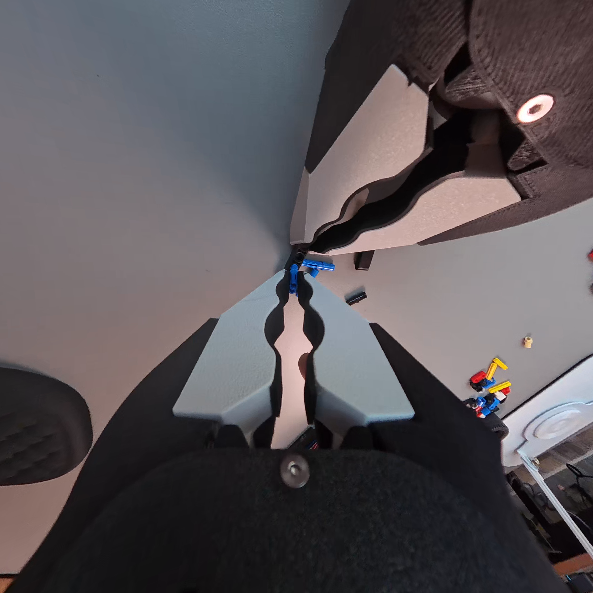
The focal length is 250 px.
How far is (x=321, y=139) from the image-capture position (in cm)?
8.2

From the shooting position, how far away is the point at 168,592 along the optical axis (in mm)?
36

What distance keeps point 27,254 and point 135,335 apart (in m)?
0.073

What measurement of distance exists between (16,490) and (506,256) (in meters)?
0.494

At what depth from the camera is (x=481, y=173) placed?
0.081 metres

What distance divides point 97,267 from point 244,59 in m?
0.136

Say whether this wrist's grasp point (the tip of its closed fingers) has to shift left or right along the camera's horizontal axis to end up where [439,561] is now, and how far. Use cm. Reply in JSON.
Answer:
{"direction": "right", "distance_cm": 2.2}

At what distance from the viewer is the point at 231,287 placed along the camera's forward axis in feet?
0.557

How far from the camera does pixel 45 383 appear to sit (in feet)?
0.589

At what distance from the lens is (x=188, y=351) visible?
82 millimetres

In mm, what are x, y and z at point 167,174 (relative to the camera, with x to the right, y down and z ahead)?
(-67, -64, 130)

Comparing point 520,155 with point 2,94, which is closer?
point 520,155

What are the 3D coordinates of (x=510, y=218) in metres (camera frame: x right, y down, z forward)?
(0.080, -0.029, 0.093)

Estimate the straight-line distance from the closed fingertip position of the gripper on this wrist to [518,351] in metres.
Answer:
0.262

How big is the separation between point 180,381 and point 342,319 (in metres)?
0.059

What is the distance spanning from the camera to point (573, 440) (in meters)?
2.287

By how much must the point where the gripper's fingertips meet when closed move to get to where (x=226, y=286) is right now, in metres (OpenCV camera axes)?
(-0.047, 0.007, 0.016)

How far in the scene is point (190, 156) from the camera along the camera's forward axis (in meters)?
0.128

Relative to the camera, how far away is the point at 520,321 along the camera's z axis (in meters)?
0.234

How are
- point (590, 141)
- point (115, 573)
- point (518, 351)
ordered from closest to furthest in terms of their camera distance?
point (115, 573)
point (590, 141)
point (518, 351)

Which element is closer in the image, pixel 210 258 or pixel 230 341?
pixel 230 341

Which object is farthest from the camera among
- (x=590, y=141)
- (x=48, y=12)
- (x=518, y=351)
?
(x=518, y=351)

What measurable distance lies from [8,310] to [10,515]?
0.925 ft

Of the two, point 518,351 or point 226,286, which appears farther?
point 518,351

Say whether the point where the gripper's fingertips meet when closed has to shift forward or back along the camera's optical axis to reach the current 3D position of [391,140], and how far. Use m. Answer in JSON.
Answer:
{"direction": "back", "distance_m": 0.076}

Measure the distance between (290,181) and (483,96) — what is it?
9.0cm

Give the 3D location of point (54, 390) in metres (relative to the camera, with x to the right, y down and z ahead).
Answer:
(-0.177, 0.069, 0.182)
